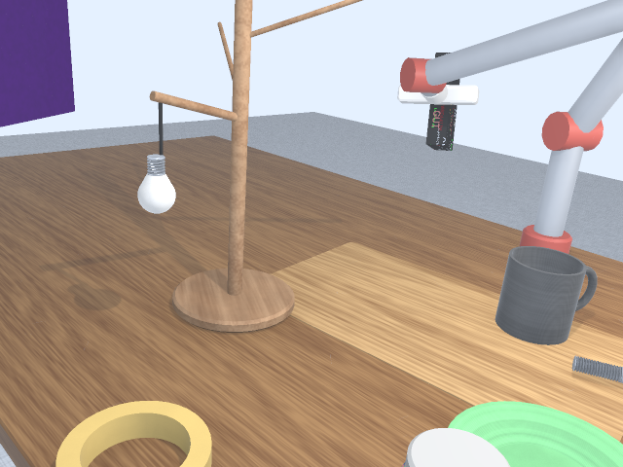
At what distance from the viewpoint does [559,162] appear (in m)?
0.842

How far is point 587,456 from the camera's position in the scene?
1.484 ft

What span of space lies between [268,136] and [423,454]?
4.967 meters

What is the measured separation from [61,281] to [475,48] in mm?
680

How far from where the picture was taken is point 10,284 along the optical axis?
66.9cm

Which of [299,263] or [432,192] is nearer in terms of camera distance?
[299,263]

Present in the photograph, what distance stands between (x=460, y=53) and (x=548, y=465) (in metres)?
0.647

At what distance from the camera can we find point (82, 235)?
826 millimetres

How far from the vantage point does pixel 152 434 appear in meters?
0.448

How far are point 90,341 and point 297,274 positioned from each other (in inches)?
11.03

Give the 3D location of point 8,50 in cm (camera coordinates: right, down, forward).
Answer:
(-248.8, -150.6, 462.2)

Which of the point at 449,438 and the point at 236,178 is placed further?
the point at 236,178

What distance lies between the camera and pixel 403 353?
0.591 meters

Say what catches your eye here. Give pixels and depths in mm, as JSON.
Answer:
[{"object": "bolt", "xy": [598, 369], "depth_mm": 558}]

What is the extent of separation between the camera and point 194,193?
1062 millimetres

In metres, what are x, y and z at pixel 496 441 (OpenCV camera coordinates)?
(0.153, 0.171, 0.465)

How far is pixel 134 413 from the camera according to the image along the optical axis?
0.439 metres

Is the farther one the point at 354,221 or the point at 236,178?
the point at 354,221
